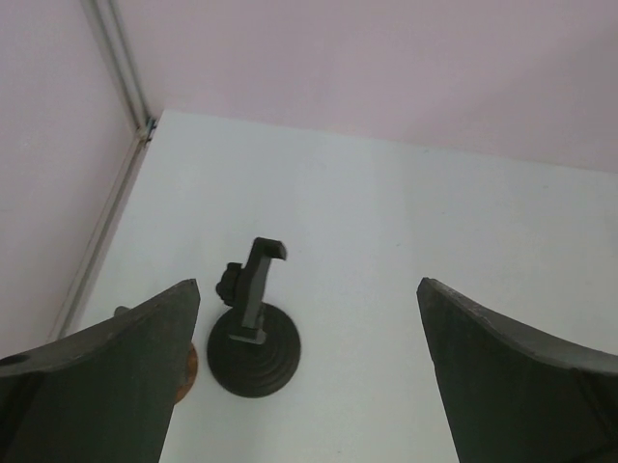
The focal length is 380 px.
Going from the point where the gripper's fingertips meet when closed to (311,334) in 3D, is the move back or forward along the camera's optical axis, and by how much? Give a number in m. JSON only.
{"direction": "forward", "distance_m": 0.325}

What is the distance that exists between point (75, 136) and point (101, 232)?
0.137 meters

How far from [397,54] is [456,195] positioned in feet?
0.795

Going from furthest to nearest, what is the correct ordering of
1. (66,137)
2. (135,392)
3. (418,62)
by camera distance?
(418,62)
(66,137)
(135,392)

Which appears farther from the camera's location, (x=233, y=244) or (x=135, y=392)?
(x=233, y=244)

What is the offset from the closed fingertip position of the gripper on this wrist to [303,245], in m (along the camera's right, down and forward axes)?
(-0.010, -0.002, 0.388)

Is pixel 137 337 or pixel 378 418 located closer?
pixel 137 337

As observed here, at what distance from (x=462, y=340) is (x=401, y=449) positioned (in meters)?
0.384

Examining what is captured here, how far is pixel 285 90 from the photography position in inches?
22.98

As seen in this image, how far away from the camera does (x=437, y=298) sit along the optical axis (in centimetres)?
12.7

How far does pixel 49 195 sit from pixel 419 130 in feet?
1.782

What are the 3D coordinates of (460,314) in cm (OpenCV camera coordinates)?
(4.2, 2.3, 10.7)

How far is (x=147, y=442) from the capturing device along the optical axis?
4.11 inches

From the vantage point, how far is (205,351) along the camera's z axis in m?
0.447

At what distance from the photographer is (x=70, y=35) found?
44.2 centimetres

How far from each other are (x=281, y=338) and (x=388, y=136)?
1.286 feet

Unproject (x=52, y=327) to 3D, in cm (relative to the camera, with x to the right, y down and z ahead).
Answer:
(-32.9, 11.8, 47.3)

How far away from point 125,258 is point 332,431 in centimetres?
33.6

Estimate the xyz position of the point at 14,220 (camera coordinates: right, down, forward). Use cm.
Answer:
(-31.1, -1.5, 39.0)

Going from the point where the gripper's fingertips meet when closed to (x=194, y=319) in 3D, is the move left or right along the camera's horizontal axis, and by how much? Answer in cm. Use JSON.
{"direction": "left", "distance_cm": 4.4}

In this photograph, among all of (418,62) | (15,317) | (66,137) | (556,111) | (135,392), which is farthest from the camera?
(556,111)

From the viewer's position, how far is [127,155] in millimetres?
610

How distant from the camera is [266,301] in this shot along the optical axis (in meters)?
0.488

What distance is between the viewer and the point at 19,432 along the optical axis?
61mm

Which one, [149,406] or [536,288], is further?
[536,288]

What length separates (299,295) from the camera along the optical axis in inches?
19.60

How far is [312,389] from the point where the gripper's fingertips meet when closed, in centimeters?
33.5
